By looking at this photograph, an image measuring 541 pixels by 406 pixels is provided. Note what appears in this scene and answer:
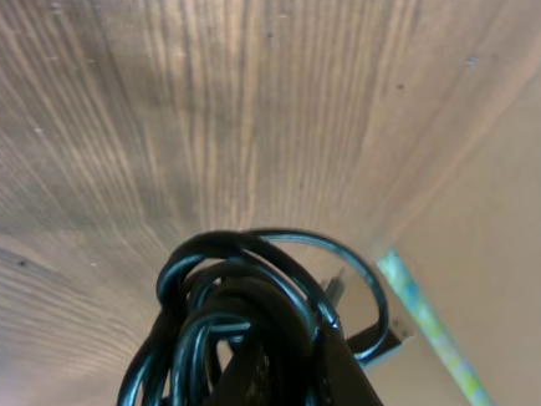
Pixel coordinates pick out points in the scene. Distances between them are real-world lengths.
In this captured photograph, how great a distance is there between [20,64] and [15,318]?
0.25 metres

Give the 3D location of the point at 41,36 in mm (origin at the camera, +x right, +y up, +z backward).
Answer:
(-89, 65, -163)

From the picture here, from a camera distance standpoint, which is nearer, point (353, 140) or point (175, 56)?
point (175, 56)

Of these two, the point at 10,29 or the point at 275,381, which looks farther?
the point at 10,29

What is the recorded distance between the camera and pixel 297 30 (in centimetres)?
22.2

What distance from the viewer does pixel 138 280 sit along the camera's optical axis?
15.66 inches

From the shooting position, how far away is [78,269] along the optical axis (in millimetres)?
325

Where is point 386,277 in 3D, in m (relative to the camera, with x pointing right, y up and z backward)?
(0.287, -0.183, -0.982)

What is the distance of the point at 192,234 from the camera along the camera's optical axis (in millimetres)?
371

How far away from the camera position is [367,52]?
0.885 ft

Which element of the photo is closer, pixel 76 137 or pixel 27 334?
pixel 76 137

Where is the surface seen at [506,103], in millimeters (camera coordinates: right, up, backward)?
(302, 127, -493)

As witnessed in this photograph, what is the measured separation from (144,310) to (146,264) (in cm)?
12.2

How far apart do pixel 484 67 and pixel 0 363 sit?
0.54 meters

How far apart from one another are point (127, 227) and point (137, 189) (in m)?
0.05

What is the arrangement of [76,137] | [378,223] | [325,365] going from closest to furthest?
[325,365]
[76,137]
[378,223]

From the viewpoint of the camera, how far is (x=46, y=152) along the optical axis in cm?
21.3

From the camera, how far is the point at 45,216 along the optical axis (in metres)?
0.25

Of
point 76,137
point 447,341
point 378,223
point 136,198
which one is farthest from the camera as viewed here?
point 447,341

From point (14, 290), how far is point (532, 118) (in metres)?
0.57

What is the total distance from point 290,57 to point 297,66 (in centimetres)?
1.1

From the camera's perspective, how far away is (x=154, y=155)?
0.26m

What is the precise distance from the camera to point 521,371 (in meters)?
0.70
